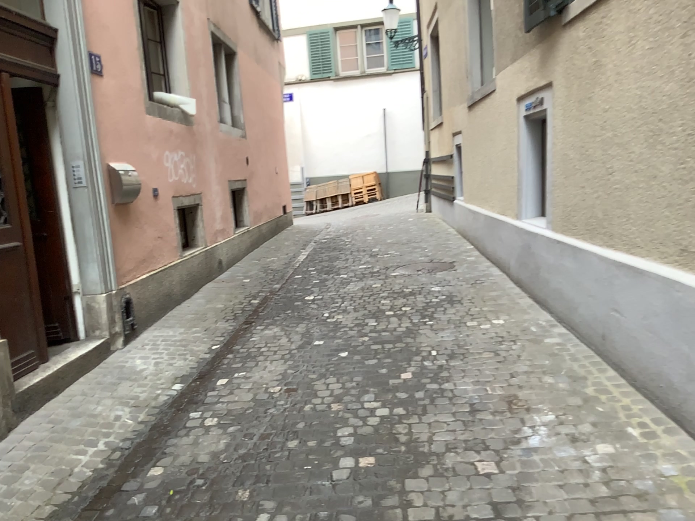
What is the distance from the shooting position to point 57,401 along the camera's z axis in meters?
3.63

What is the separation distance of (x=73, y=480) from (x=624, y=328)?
305 centimetres

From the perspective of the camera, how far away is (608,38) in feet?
11.1

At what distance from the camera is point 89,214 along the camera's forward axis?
4418 millimetres

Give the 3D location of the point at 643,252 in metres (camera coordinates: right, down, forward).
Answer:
(1.61, -0.04, 3.07)

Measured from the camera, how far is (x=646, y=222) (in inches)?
118

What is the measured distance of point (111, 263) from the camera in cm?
452

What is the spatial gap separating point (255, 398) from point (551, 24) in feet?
11.3

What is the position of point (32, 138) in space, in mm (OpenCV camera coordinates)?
(-2209, -875, 4109)

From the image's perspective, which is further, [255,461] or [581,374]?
[581,374]

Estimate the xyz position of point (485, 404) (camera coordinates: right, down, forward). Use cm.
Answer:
(82, 81, 325)

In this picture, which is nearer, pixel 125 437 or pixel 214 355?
pixel 125 437

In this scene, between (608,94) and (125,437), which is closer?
(125,437)

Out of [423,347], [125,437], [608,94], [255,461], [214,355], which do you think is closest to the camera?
[255,461]

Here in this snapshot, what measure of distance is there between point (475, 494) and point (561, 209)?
2613 millimetres

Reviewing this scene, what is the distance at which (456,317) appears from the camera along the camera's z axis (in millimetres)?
4934

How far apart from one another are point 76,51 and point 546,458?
413cm

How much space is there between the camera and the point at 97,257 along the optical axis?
14.6 feet

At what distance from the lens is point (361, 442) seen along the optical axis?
9.73ft

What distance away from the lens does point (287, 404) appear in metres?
3.51

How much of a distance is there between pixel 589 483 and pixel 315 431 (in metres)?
1.38

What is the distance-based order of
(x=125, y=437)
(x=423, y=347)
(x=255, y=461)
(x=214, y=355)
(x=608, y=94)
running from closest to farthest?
(x=255, y=461)
(x=125, y=437)
(x=608, y=94)
(x=423, y=347)
(x=214, y=355)

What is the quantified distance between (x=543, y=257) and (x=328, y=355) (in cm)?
195
